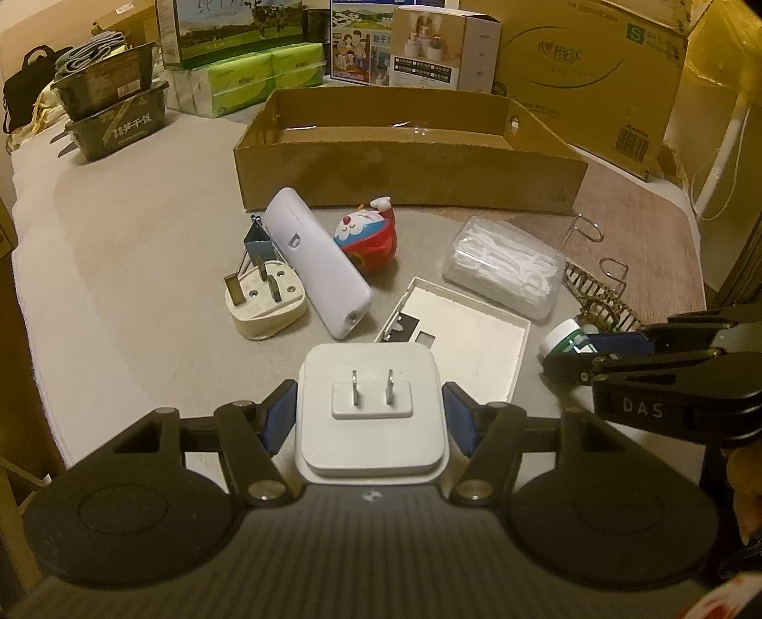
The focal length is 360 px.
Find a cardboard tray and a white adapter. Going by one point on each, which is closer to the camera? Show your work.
Cardboard tray: pixel (345, 147), depth ≈ 27.0 cm
White adapter: pixel (371, 424), depth ≈ 11.9 cm
Comparison: 11.9 < 27.0
Closer: white adapter
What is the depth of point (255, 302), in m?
0.21
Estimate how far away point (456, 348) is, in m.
0.22
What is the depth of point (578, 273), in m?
0.28
